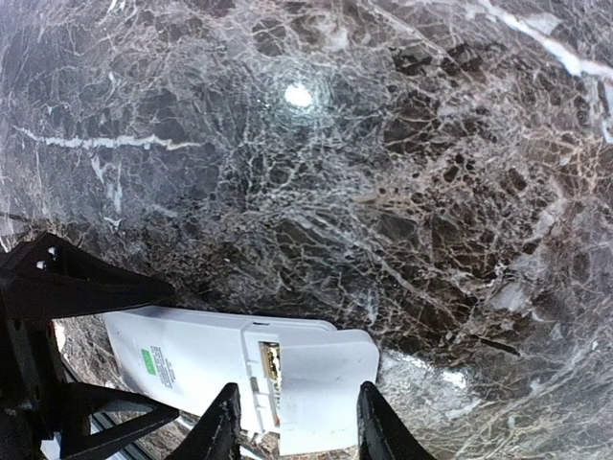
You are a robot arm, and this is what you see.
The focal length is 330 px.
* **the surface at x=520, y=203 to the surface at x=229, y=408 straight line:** 10.8cm
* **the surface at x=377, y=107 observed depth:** 10.4cm
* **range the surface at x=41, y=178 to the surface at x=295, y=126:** 23.1cm
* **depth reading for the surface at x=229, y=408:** 8.0cm
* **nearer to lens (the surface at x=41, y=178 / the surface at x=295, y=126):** the surface at x=295, y=126
